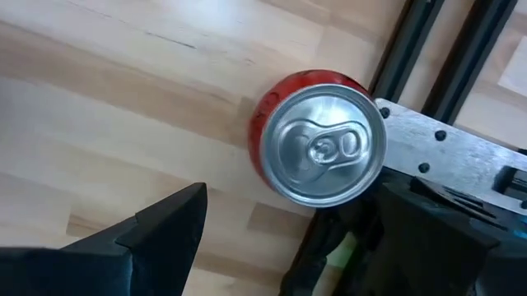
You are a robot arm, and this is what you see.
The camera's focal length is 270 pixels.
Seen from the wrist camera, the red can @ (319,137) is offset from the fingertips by 1.1 centimeters right.
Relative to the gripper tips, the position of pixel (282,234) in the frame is lower.
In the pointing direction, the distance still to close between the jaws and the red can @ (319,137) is 1.1 centimeters.
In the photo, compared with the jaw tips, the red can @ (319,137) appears higher.
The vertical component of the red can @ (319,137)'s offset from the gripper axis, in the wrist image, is 2.1 centimeters up.
